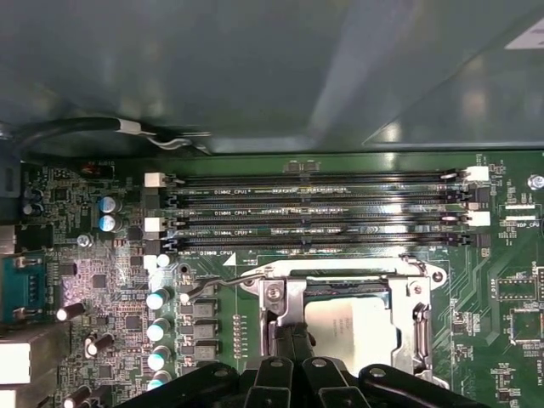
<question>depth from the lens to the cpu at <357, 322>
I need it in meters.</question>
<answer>It's about 0.162 m away.</answer>
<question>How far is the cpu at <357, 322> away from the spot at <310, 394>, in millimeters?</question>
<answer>About 73 mm.</answer>
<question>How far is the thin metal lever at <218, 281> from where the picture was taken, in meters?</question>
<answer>About 0.168 m.</answer>
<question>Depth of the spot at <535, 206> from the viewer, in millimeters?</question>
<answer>That's 170 mm.</answer>
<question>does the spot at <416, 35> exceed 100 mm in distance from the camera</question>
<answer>No.</answer>
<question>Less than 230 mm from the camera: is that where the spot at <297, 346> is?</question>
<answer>Yes.</answer>
